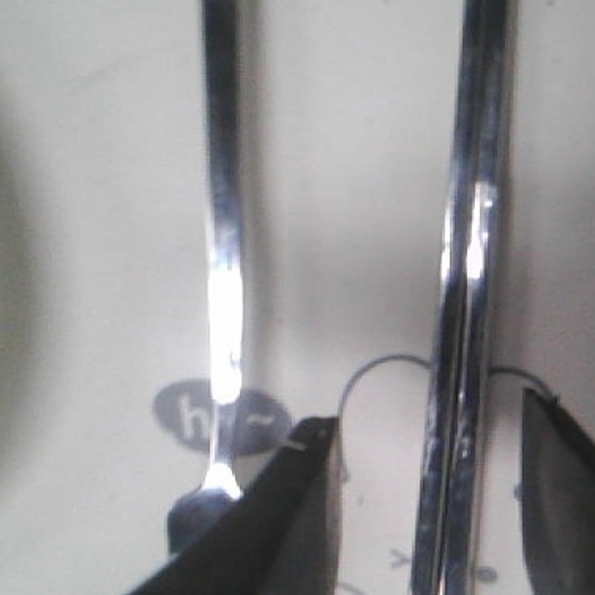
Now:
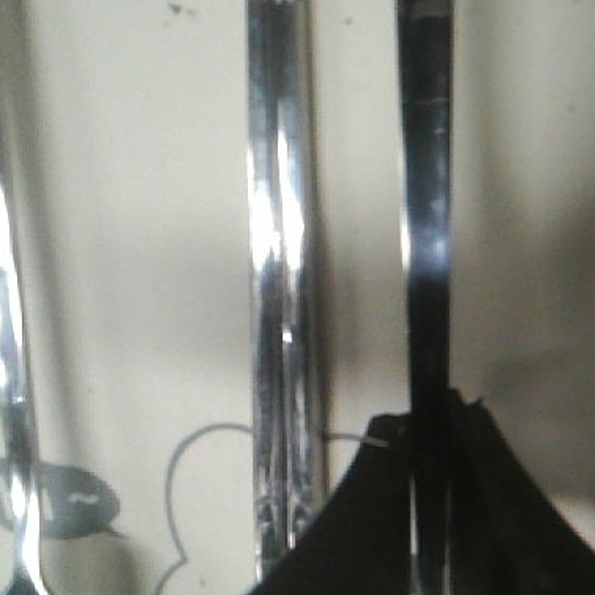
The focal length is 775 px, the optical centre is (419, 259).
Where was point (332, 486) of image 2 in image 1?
[489, 415]
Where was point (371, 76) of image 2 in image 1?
[565, 53]
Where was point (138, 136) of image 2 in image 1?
[351, 98]
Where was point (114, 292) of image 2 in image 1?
[312, 234]
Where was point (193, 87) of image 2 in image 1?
[406, 57]
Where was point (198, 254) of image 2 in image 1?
[392, 203]
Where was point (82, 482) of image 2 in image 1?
[261, 403]
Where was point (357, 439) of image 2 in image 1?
[519, 374]
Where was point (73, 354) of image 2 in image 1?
[268, 288]
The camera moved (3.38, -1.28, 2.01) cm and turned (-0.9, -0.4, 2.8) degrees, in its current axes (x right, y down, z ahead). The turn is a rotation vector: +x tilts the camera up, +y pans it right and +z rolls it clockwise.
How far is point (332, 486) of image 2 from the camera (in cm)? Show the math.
Match in image 1: (489, 415)
Lens distortion: small
With the camera's turn undone = (489, 415) rotated by (0.9, 0.4, -2.8) degrees = (501, 399)
Disparity in x = 501 - 332 = 169 px
Pixels from centre = 501 - 419 = 82 px
Depth = (focal length × move right - pixels from centre × move ahead) / disparity = (775 × 3.38 - 82 × 2.01) / 169 = (2619.5 - 164.82) / 169 = 2454.68 / 169 = 14.5 cm
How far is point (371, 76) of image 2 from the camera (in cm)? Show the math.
Match in image 1: (565, 53)
Lens distortion: small
With the camera's turn undone = (565, 53) rotated by (0.9, 0.4, -2.8) degrees = (561, 33)
Disparity in x = 561 - 371 = 190 px
Pixels from centre = 561 - 419 = 142 px
Depth = (focal length × move right - pixels from centre × move ahead) / disparity = (775 × 3.38 - 142 × 2.01) / 190 = (2619.5 - 285.42) / 190 = 2334.08 / 190 = 12.3 cm
